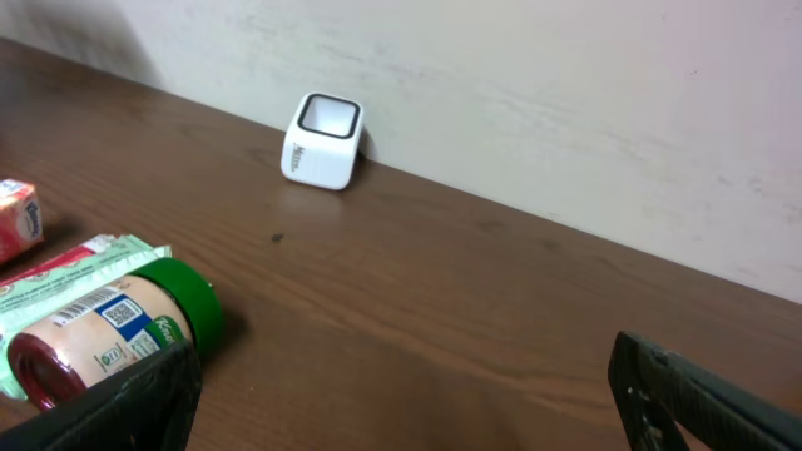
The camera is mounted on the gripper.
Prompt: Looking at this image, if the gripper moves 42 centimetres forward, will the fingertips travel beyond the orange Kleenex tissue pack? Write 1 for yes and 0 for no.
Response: 1

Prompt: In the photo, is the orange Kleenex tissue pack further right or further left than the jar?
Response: left

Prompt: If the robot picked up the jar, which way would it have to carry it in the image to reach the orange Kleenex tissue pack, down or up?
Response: up

